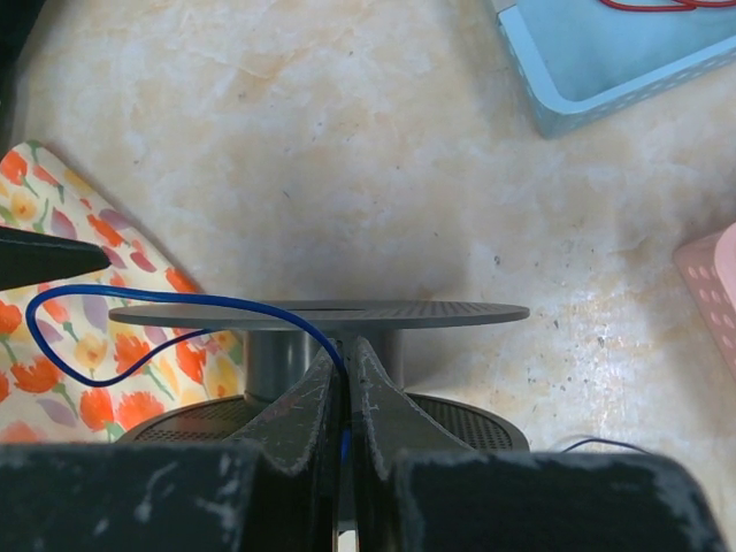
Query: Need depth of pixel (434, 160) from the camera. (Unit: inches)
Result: 13.6 in
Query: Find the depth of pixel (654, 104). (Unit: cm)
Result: 32.0 cm
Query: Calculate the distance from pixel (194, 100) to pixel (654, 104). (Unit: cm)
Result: 32.4 cm
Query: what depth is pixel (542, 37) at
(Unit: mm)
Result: 330 mm
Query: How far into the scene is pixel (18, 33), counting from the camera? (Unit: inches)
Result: 14.8 in
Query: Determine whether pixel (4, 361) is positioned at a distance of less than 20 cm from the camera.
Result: No
